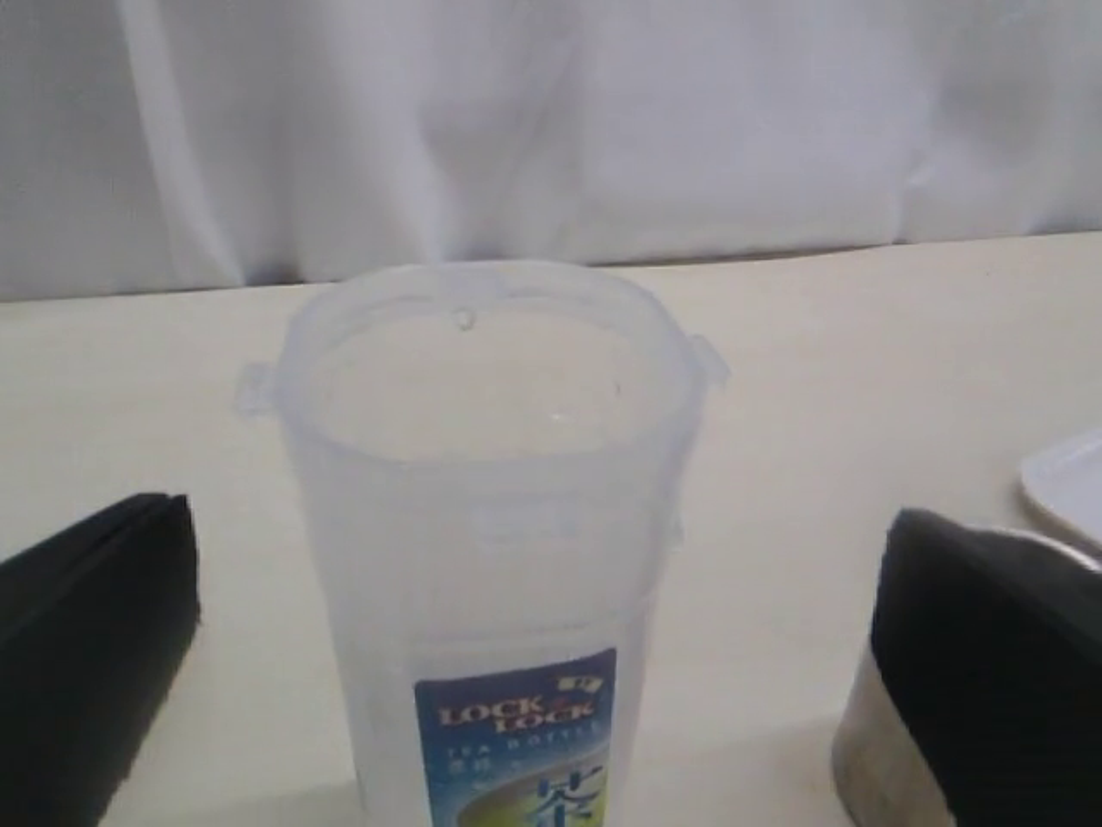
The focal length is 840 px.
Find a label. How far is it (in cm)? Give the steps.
Position in the image: (513, 741)
Edges: (422, 738), (610, 738)
Size in the image = 610 - 422 = 188 px
True size ~ 4.1 cm
Depth = focal length * true size / size in the image = 840 * 4.1 / 188 = 18.3 cm
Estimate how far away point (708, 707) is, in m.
0.29
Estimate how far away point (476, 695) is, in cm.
15.8
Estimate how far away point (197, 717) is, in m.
0.28
